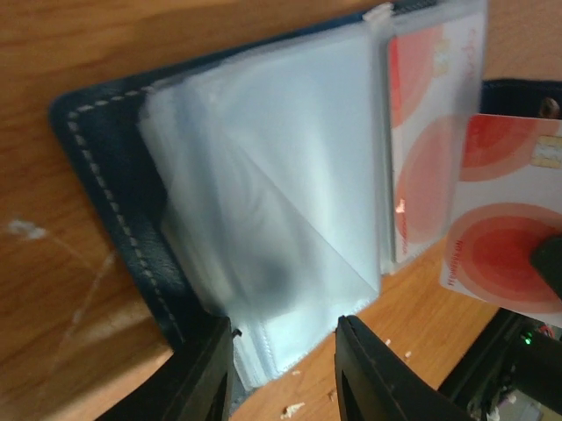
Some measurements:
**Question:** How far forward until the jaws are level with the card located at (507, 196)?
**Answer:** 4.8 cm

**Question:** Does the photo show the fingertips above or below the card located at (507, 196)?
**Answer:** Below

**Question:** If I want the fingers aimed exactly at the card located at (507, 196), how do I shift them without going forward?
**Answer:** Right: 8.5 cm, up: 2.3 cm

